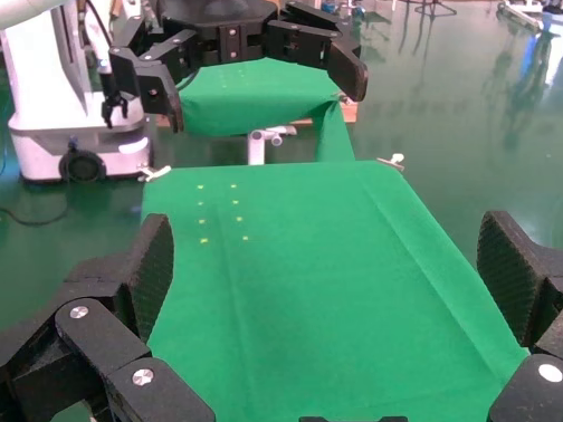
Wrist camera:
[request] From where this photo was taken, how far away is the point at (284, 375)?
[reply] Roughly 27.0 in.
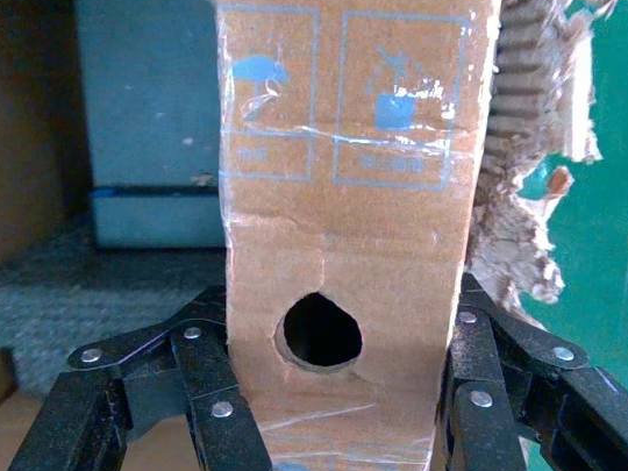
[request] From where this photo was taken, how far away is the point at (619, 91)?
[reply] Roughly 15.0 in.
